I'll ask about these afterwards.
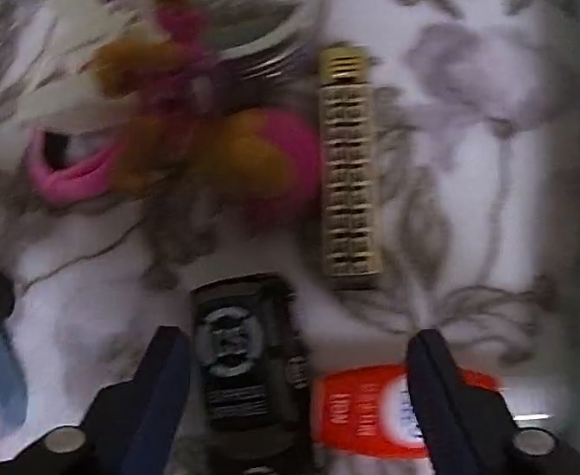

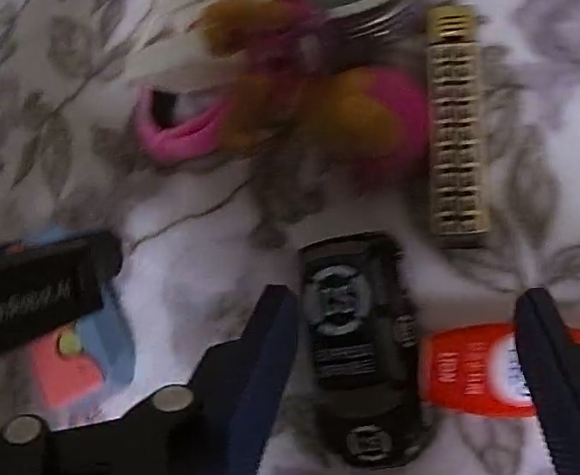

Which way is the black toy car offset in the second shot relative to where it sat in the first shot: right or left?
right

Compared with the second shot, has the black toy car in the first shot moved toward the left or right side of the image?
left

